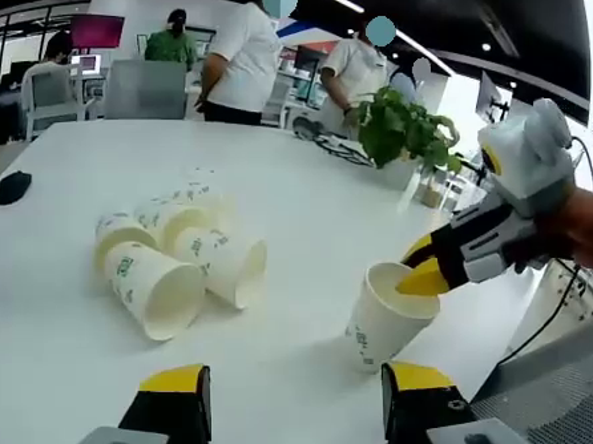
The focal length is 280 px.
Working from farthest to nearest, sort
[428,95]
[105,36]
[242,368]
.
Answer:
[428,95], [105,36], [242,368]

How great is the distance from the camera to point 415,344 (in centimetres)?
29.2

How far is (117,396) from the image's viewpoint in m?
0.157

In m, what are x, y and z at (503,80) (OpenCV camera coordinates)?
(3.554, -2.515, 3.399)

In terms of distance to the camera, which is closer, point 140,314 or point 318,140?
point 140,314

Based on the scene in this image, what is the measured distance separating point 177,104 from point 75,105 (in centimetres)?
82.4

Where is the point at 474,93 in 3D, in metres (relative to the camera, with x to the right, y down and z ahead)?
(3.052, -2.267, 3.771)

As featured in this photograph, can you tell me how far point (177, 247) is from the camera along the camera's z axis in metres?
0.274

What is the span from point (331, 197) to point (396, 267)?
39.9 cm

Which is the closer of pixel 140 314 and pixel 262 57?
pixel 140 314

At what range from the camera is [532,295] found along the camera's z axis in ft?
1.548

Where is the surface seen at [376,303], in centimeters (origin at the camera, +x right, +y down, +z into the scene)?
(6.3, 6.4, 20.7)

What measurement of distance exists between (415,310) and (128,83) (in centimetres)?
163.6

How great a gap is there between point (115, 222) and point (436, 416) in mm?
285

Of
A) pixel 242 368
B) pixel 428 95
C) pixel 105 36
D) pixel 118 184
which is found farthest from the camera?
pixel 428 95

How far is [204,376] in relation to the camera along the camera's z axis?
0.092 metres

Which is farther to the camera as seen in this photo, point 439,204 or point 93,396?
point 439,204

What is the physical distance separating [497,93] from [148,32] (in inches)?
170.73

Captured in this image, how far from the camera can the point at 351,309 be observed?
1.076ft

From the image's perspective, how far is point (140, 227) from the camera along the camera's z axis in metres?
0.241

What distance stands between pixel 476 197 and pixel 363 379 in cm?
135.8

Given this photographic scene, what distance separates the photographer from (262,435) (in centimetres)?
17.0

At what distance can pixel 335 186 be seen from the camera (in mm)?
705
